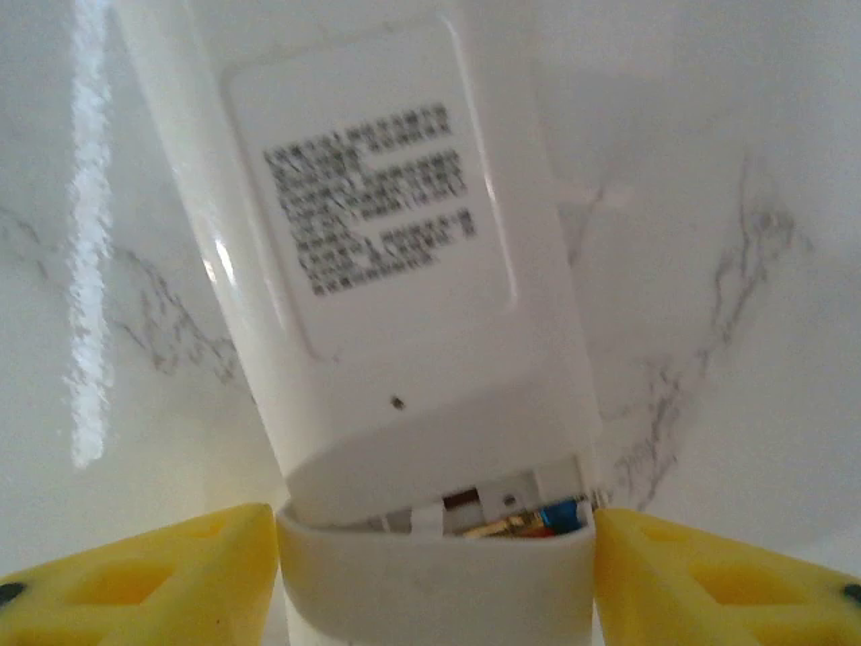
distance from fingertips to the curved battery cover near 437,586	1.1 cm
